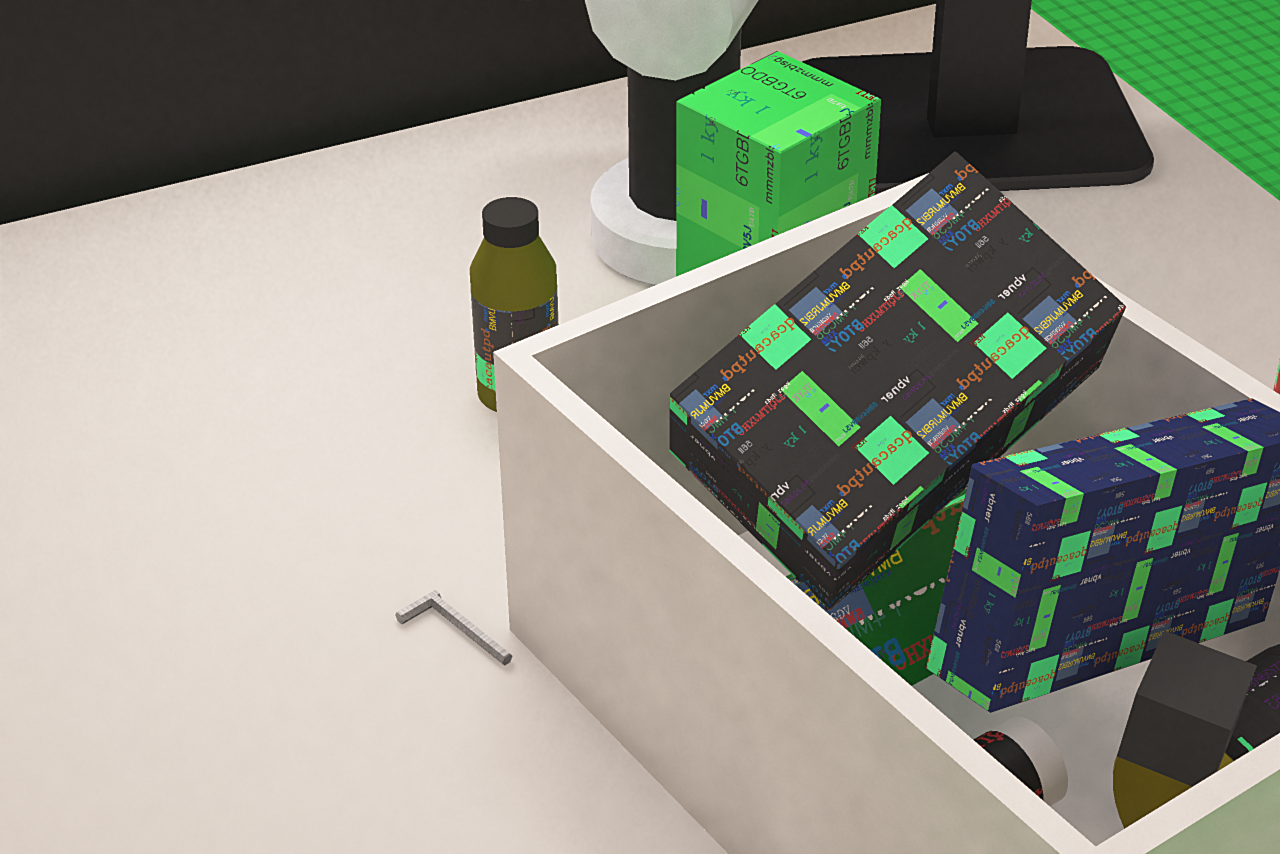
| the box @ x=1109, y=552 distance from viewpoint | 35.1 inches |
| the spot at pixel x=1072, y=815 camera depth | 40.0 inches |
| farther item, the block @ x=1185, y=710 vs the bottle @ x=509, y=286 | the bottle |
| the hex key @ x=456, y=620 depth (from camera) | 43.9 inches |
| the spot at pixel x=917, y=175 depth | 56.3 inches |
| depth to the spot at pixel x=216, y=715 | 42.2 inches |
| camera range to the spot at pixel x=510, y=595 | 43.3 inches |
